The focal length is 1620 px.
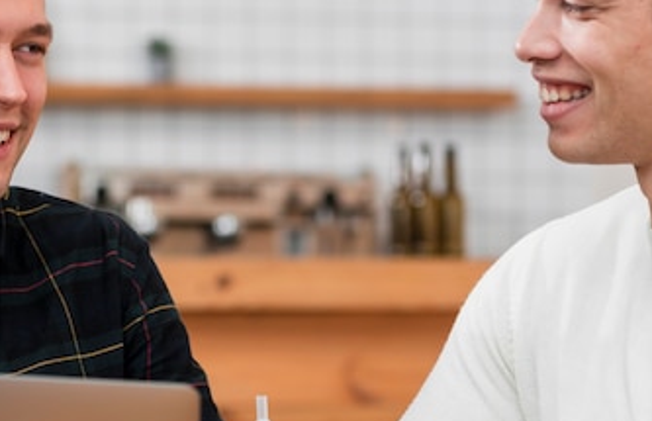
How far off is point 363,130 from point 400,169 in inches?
8.0

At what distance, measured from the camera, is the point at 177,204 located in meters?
4.41

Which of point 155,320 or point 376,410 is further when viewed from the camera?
point 376,410

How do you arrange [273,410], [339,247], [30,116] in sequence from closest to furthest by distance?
[30,116] → [273,410] → [339,247]

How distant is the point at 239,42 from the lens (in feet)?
15.3

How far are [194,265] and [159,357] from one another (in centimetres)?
163

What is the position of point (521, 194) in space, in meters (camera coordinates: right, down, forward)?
(0.57, -0.05, 4.78)

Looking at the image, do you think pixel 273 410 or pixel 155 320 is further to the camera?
pixel 273 410

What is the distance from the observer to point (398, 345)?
3.63 m

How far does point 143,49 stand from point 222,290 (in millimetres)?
1305

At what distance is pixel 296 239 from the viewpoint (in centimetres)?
445

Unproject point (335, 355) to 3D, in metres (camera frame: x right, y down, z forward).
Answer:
(0.02, 0.32, 3.60)

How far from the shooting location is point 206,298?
3.50 metres

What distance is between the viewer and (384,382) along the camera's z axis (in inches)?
142

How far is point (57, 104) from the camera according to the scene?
4.57 meters

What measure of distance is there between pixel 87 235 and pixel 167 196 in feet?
8.56

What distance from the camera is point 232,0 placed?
4.66 m

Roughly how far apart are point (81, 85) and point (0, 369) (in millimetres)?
2797

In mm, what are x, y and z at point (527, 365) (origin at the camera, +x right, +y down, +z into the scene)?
(200, 153, 1612)

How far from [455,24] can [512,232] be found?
2.06 feet

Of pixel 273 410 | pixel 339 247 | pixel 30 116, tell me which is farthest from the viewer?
pixel 339 247

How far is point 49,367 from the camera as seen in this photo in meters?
1.80
